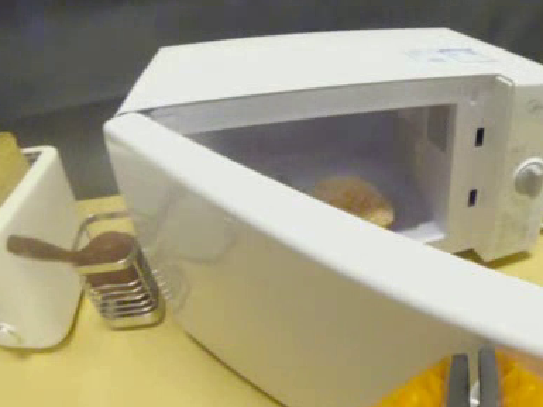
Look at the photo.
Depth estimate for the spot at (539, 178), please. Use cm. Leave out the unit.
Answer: 42.5
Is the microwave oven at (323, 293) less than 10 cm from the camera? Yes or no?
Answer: No.
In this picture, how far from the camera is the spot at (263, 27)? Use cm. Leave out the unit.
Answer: 71.3
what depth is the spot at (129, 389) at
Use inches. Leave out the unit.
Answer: 16.1
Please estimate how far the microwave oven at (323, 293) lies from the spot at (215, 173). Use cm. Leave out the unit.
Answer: 8.7
